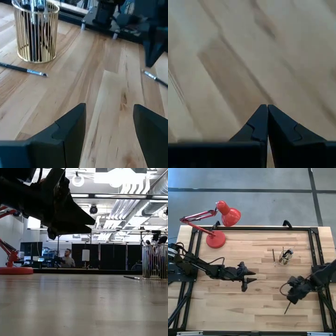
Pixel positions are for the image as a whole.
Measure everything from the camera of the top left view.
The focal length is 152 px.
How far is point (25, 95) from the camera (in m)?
0.245
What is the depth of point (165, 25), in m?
0.272
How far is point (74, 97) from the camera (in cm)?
26.6
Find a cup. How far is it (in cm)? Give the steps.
Position in the image: (36, 30)
Endpoints: (16, 31), (56, 31)
Apparent size = 56 - 16 = 40 px
True size: about 7.4 cm
Distance = focal length * true size / apparent size = 152 * 7.4 / 40 = 28.1 cm
